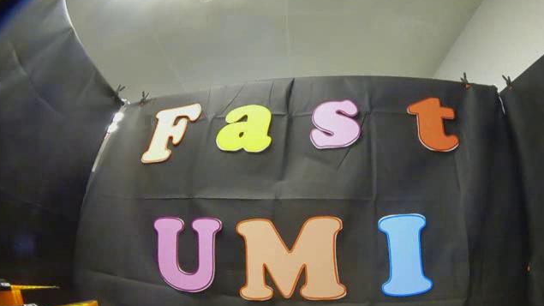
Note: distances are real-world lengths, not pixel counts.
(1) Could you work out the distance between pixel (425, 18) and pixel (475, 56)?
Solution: About 0.47 metres
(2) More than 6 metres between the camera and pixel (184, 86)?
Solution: No
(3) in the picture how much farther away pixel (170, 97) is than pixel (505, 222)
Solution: About 0.66 metres
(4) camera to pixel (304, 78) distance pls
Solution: About 1.12 metres
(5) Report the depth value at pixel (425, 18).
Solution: About 1.51 metres
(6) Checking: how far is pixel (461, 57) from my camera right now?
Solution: About 1.44 metres
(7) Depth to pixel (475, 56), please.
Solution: About 1.27 metres
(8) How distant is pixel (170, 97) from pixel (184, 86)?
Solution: About 1.26 metres
